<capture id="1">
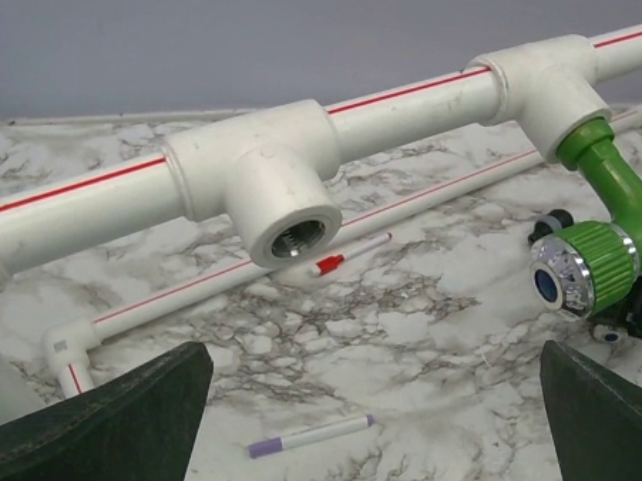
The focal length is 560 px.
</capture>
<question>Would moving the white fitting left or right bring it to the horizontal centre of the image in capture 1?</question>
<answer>left</answer>
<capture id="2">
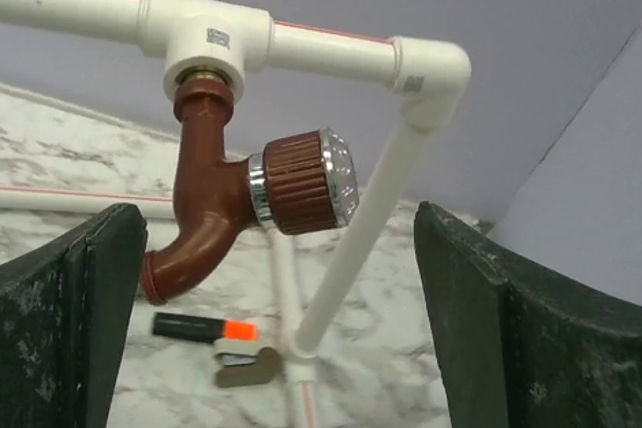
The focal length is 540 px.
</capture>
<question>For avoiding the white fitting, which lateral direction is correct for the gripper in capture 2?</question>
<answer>left</answer>
